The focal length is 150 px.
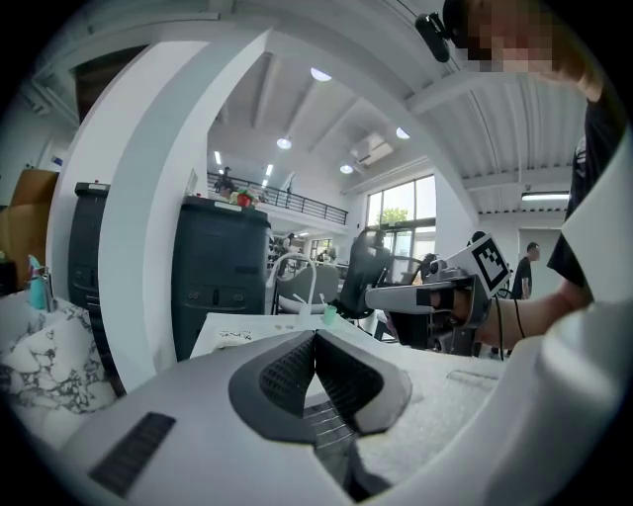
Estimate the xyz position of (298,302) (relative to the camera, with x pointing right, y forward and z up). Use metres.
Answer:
(-0.131, 1.057, -0.361)

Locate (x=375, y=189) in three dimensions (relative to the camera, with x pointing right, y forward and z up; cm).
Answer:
(280.6, 649.5, 306.2)

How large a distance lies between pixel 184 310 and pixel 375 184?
7353mm

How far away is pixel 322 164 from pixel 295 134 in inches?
73.66

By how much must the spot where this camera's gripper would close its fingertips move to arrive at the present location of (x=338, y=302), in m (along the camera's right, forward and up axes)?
(0.208, 1.268, -0.419)

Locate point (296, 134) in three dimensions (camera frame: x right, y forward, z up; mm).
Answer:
(-752, 4754, 4503)

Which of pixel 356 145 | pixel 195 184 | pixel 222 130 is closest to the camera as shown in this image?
pixel 195 184

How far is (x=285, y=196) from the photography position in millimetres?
6287

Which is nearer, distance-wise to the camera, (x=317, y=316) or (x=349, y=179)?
(x=317, y=316)

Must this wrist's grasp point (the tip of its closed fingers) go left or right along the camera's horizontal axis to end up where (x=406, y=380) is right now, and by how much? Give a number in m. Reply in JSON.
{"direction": "right", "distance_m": 0.031}

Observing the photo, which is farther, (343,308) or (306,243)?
(306,243)

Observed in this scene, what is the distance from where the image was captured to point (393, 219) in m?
5.783

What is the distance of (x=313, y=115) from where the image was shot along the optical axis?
3.799 metres

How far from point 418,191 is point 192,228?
649.5 cm

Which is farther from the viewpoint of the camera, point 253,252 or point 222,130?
point 222,130

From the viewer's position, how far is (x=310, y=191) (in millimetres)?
6534

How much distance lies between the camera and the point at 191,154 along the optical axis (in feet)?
1.546

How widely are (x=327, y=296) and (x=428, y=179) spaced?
5.955 meters

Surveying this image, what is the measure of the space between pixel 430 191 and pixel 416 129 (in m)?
4.306

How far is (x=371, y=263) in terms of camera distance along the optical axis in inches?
54.52

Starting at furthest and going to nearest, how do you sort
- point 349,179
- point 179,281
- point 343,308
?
point 349,179
point 343,308
point 179,281

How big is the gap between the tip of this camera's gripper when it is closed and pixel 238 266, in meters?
0.757

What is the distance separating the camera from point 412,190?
4.960 metres

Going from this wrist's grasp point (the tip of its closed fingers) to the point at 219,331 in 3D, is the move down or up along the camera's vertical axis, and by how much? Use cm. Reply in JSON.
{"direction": "down", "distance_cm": 24.5}

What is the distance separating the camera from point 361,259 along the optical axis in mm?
1350

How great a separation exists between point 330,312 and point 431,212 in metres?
5.459

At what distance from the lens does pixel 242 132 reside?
13.835 feet
